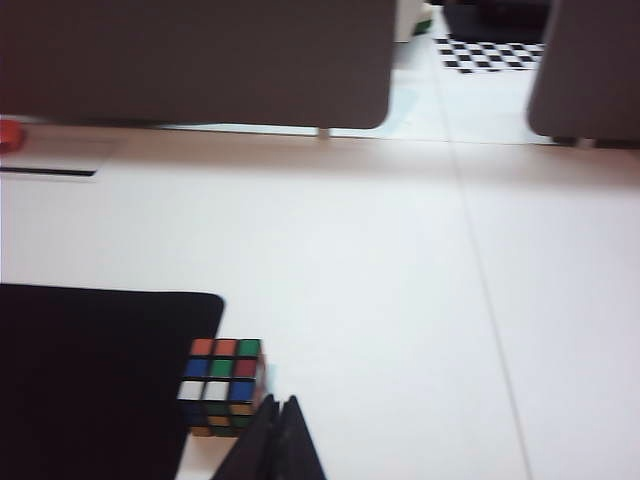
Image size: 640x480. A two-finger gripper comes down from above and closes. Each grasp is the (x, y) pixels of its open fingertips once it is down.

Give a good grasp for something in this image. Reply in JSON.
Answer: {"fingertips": [[173, 391], [279, 391]]}

